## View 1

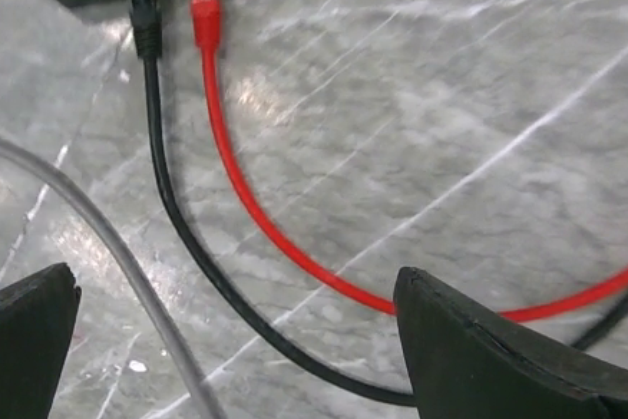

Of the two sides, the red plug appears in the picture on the left.
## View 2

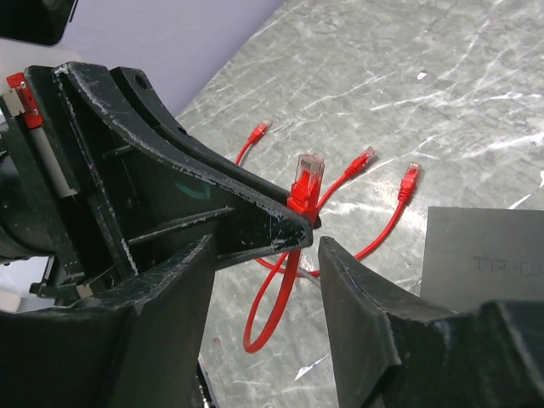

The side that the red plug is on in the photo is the right.
